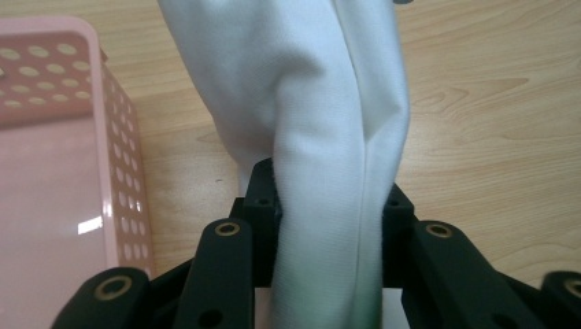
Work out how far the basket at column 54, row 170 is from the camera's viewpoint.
Around 22.0cm.
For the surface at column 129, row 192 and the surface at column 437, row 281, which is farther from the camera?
The surface at column 129, row 192.
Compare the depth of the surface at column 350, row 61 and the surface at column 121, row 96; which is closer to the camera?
The surface at column 350, row 61.
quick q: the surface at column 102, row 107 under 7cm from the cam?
No.
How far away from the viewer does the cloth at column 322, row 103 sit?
Around 7.1cm.
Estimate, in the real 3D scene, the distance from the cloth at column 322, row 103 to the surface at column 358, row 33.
Around 2.1cm.
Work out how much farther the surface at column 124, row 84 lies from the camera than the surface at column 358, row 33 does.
Around 17.1cm.
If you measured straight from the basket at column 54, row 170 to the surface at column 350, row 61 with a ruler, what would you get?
Around 24.3cm.
